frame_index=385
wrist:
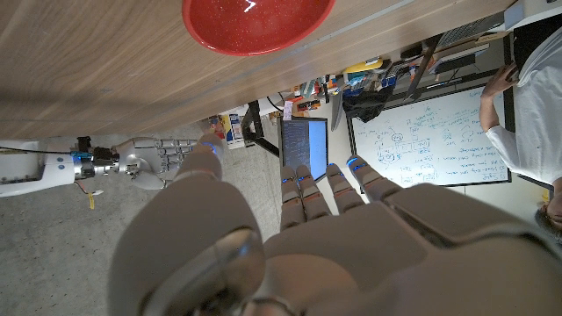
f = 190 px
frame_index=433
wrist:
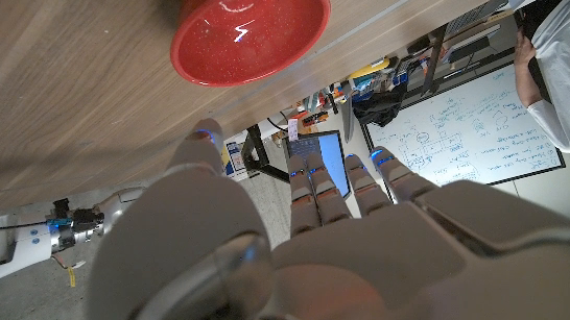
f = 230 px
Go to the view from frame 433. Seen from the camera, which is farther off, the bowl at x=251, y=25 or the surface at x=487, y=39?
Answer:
the surface at x=487, y=39
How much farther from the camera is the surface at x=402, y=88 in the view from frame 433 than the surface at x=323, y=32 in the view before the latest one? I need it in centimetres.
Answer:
118.2 centimetres
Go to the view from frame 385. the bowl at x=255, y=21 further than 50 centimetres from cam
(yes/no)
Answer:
no
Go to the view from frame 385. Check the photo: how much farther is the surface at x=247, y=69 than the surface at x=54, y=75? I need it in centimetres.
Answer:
about 15.0 centimetres
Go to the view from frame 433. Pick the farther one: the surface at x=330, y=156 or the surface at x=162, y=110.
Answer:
the surface at x=330, y=156
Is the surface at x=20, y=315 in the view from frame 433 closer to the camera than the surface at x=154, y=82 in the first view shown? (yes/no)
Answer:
no
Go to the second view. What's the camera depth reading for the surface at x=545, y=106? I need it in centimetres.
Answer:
about 108.7 centimetres
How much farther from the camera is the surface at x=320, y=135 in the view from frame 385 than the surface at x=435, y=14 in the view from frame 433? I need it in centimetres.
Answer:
71.4 centimetres
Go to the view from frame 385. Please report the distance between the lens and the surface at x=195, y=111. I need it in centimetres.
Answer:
about 76.8 centimetres
